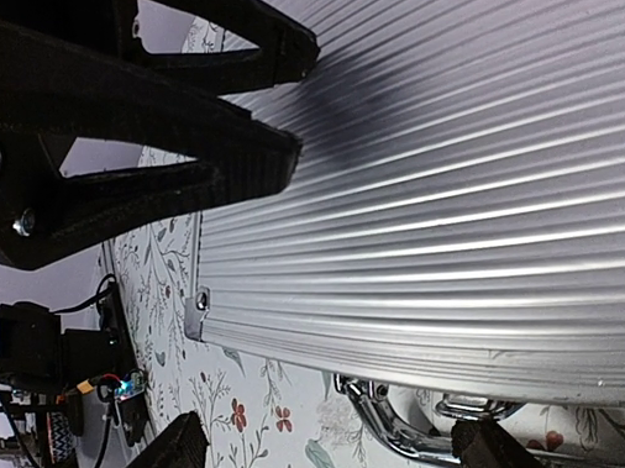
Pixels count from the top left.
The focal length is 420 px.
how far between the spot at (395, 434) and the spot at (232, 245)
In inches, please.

about 3.3in

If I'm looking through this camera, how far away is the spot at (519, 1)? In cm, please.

about 6.2cm

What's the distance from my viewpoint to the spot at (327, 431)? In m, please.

about 0.173m

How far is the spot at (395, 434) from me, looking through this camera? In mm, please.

about 132mm

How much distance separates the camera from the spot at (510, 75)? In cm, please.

about 6.3cm

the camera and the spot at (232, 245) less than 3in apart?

nope

